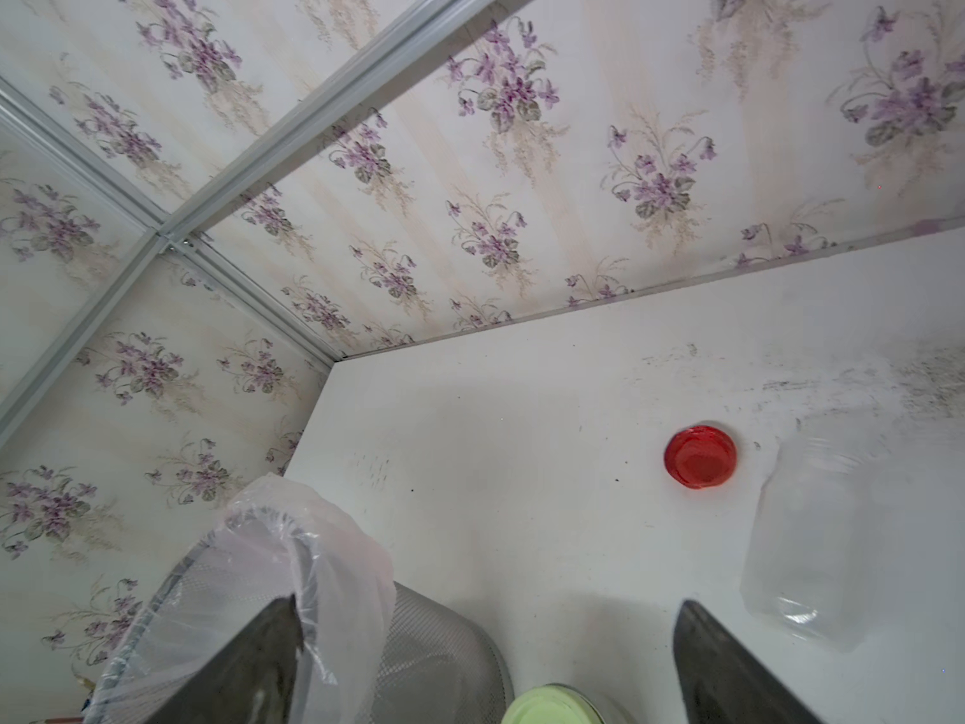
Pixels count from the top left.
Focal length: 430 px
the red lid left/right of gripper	right
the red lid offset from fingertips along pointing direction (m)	0.29
